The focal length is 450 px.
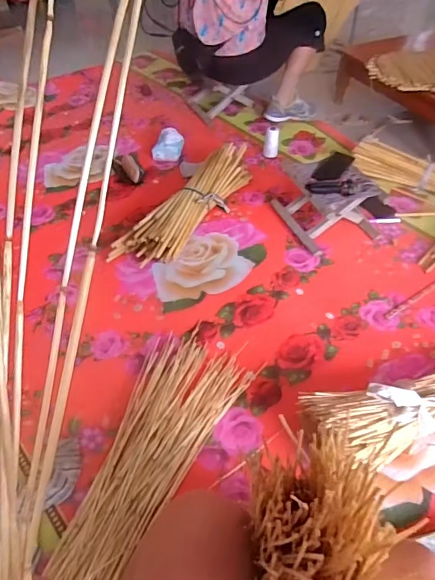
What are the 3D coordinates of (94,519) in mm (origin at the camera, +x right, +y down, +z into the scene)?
(-218, 407, 799)

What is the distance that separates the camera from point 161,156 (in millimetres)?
1688

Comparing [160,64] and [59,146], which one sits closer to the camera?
[59,146]

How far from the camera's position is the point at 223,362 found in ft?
3.514

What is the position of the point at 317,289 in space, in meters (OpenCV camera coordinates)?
(0.285, -0.002, 1.276)

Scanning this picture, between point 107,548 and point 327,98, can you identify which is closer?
point 107,548

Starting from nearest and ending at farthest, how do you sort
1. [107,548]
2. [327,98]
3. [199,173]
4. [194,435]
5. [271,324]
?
1. [107,548]
2. [194,435]
3. [271,324]
4. [199,173]
5. [327,98]

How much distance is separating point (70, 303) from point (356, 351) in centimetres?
77.9

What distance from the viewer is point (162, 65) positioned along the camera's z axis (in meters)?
2.337

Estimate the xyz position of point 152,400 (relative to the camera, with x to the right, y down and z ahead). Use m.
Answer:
(-0.141, 0.241, 0.978)

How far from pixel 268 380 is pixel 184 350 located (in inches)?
8.30

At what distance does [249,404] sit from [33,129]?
0.981 m

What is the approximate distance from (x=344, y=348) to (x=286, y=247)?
0.394m

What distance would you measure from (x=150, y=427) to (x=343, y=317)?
0.579 meters

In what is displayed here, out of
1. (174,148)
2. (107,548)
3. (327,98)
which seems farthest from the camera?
(327,98)

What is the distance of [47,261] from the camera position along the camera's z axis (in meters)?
1.376

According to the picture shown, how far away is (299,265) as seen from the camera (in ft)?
4.382

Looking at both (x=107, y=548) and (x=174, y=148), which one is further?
(x=174, y=148)

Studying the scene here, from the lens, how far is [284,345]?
1140 millimetres

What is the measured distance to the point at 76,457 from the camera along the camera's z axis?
2.976 feet

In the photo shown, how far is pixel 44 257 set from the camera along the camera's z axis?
54.09 inches

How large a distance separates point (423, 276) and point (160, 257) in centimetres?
75.8

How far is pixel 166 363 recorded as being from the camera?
105.4cm
